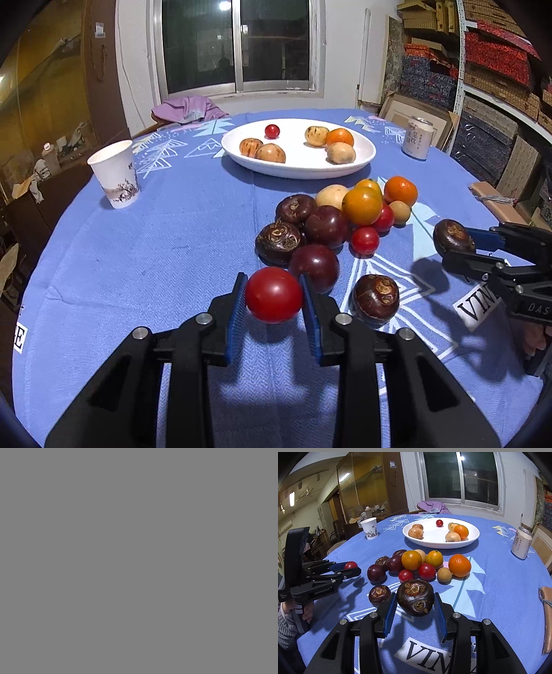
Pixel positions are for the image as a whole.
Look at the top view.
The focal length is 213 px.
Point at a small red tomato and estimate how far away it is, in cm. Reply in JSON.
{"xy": [275, 295], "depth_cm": 10.0}
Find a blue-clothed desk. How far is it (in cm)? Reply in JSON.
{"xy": [138, 241], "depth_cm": 20.1}
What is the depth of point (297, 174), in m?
0.250
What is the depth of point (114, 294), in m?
0.148
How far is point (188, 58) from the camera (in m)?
1.021
